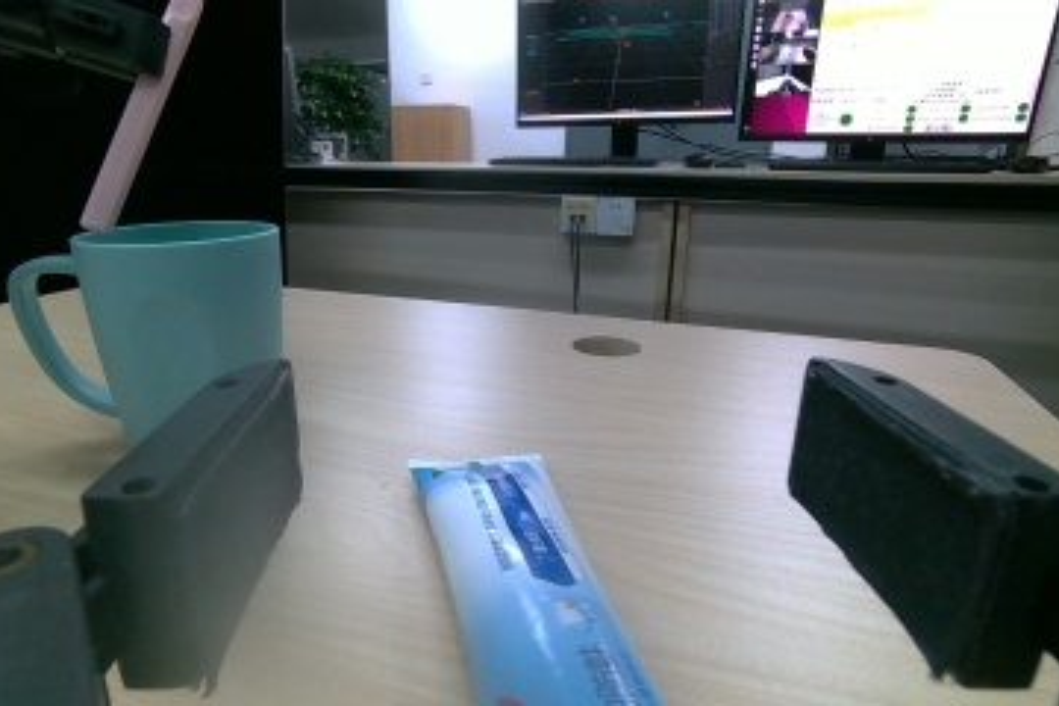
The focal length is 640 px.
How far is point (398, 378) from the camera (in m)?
0.399
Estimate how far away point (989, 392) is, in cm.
37.4
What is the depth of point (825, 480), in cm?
8.4
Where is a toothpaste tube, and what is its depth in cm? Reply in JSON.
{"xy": [548, 648], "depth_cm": 13.9}
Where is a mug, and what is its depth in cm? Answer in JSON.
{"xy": [180, 280], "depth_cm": 25.7}
